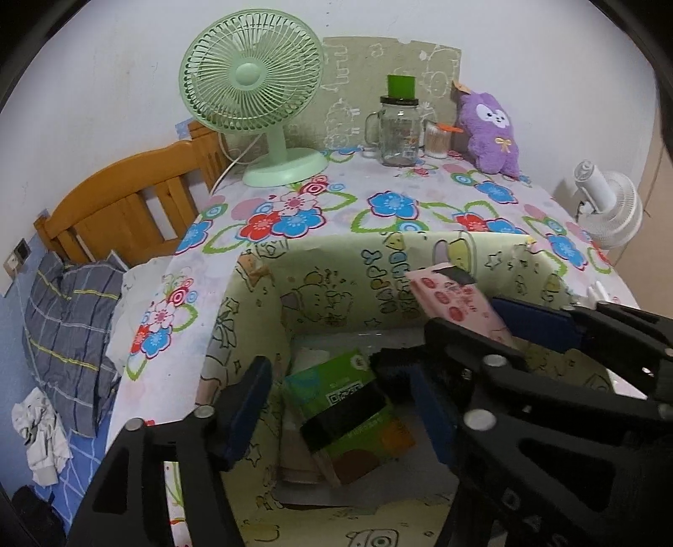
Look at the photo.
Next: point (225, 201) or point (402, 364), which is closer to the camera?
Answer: point (402, 364)
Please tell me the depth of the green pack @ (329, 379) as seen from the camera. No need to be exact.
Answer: about 14 cm
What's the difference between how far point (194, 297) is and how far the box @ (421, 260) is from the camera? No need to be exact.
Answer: about 11 cm
